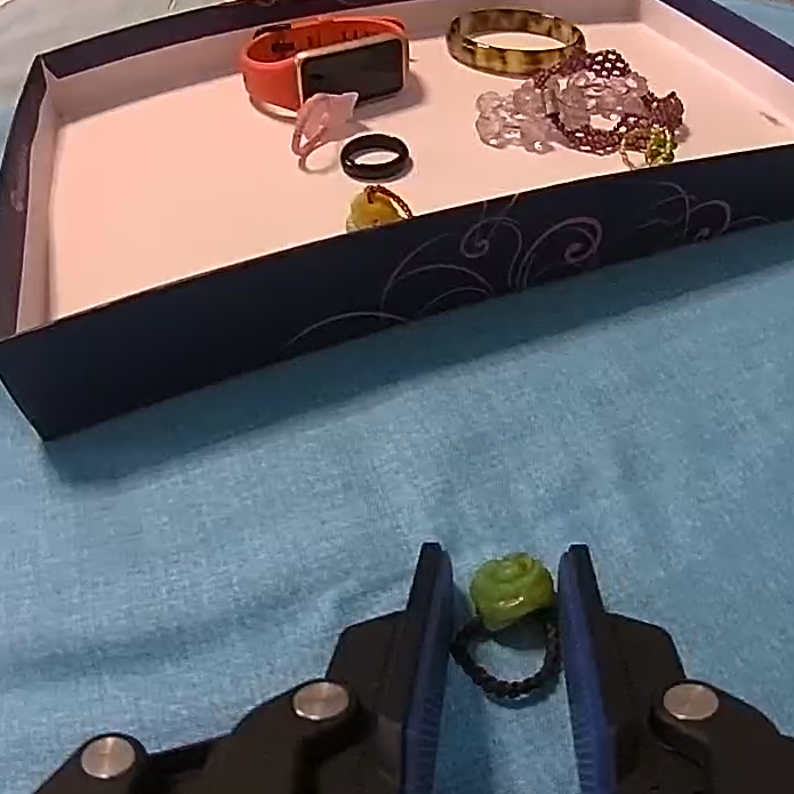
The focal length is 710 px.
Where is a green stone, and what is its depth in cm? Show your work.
Pixel: (514, 585)
Edges: (471, 604), (547, 572)
Apparent span = sqrt((547 - 471)^2 + (604 - 572)^2) = 82 px
True span: about 1.5 cm
Depth = focal length * true span / apparent span = 710 * 1.5 / 82 = 13.0 cm
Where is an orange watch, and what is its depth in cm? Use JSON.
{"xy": [323, 54], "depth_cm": 21.9}
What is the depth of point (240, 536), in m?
0.131
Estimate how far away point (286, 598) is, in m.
0.123
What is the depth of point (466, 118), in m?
0.241
